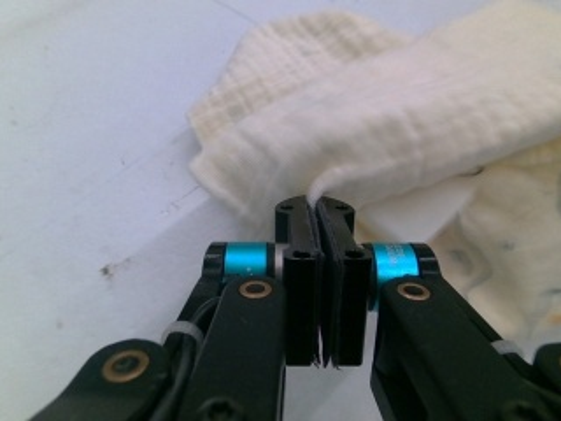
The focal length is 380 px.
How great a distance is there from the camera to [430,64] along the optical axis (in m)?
0.154

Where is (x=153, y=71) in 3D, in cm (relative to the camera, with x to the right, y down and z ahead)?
(-7.6, -8.3, 22.6)

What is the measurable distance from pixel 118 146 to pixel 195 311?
15.1cm

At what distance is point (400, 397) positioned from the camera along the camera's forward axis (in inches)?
2.75

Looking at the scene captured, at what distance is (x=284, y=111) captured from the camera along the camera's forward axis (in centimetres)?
15.6

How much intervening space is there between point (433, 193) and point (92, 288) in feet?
0.465

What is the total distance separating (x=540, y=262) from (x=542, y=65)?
7.6cm

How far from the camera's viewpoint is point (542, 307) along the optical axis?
0.139m

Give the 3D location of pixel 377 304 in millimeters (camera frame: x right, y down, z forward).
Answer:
(21, 20, 81)

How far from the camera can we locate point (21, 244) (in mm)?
169

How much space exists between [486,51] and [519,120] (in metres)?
0.039

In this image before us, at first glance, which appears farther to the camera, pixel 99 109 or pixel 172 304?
pixel 99 109

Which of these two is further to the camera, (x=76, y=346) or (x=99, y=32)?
(x=99, y=32)

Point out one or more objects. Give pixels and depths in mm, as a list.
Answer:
- cream cloth [463, 132]: 131 mm

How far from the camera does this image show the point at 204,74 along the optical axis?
22.4cm

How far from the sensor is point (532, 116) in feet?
0.433

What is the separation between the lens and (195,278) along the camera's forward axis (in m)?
0.162

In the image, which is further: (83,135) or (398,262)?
(83,135)
